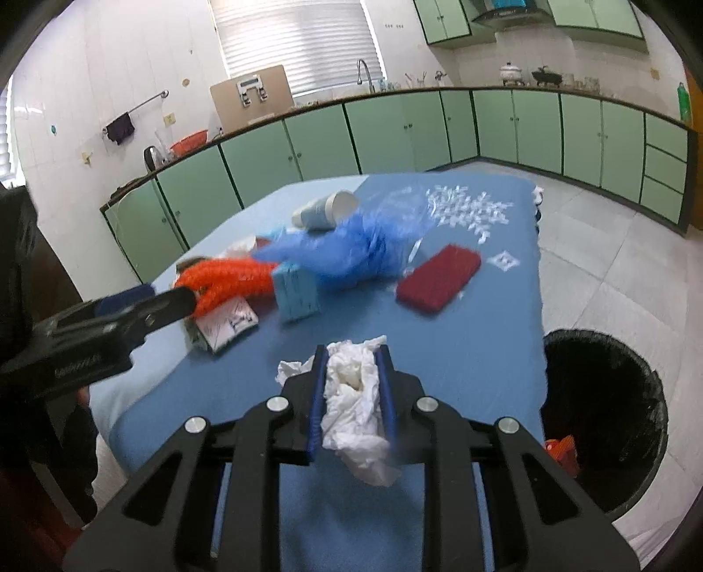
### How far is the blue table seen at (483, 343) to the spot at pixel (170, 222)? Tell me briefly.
About 170.6 cm, straight-line.

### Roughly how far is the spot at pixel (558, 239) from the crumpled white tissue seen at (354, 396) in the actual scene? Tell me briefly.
roughly 138.9 cm

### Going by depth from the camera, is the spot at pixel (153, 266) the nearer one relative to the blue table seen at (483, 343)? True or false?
false

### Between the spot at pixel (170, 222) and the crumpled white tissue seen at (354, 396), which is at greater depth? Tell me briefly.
The spot at pixel (170, 222) sits farther back.

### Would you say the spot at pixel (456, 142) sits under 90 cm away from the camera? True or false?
false

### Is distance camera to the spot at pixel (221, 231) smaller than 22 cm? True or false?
false

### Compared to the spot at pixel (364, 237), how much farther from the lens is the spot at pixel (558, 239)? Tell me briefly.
About 81.5 cm.

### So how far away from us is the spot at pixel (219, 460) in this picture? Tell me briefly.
6.1 cm.

